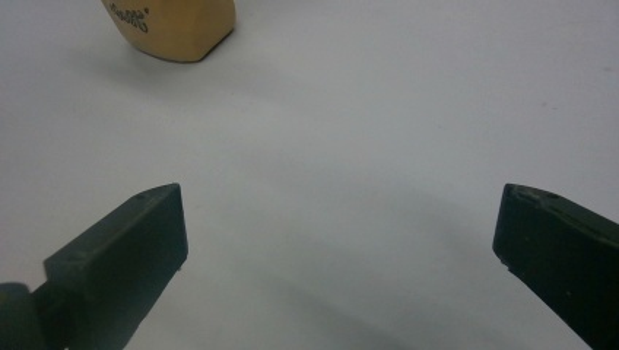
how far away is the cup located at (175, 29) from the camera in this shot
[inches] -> ~7.6 in
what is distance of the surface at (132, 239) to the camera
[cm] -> ~6.7 cm
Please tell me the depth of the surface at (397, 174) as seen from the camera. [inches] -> ~6.1 in
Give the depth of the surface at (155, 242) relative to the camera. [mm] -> ~75 mm
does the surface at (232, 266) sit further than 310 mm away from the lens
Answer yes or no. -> No
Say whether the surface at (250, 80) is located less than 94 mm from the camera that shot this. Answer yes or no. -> No
